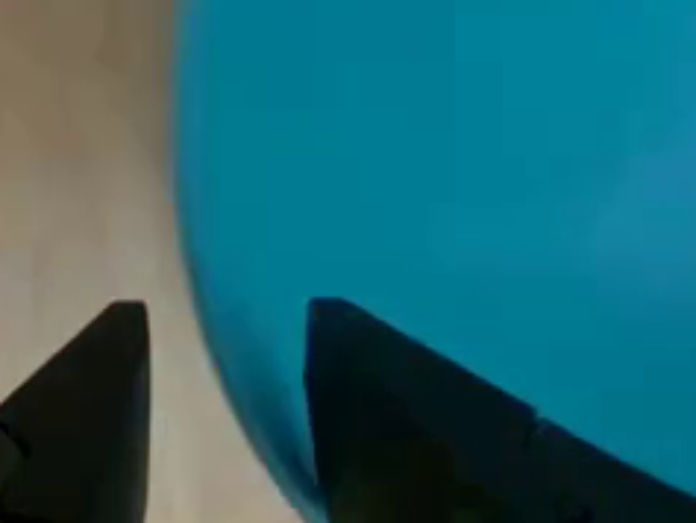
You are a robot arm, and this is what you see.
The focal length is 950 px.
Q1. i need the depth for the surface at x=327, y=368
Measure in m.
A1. 0.097 m

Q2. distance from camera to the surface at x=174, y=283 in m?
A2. 0.163 m

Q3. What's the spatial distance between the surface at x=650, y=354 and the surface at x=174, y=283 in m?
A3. 0.077 m

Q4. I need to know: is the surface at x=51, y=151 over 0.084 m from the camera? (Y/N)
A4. Y

